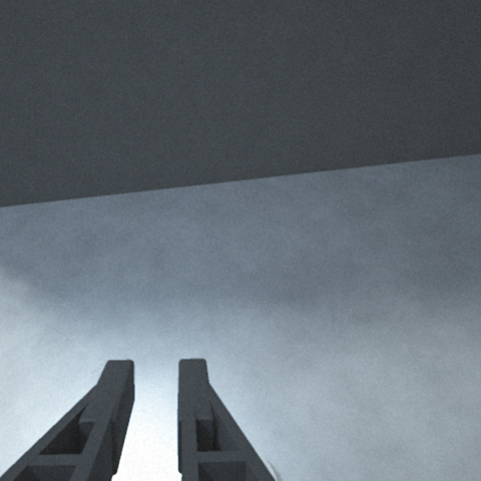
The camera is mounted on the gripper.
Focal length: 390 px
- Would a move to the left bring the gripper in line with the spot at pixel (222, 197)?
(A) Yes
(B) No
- B
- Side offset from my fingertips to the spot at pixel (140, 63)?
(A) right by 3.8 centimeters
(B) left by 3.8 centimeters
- B
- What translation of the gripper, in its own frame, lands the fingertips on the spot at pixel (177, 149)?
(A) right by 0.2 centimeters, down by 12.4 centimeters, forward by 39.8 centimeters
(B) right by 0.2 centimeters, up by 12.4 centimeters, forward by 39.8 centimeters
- B
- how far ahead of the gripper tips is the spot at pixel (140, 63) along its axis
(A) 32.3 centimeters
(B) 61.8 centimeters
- A
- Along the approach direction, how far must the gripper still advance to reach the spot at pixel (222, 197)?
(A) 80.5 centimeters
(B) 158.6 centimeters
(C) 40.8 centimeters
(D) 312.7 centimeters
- C
